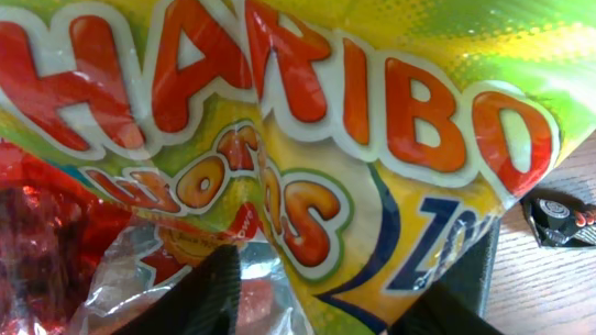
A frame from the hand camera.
Are my fingertips within 0.1 metres of the gummy packet at (323, 93)? True or false? -> true
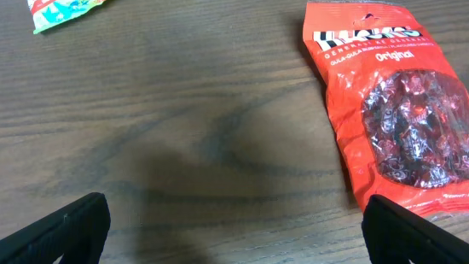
Are my fingertips within 0.3 metres of the gummy packet at (420, 154)? True or false? -> true
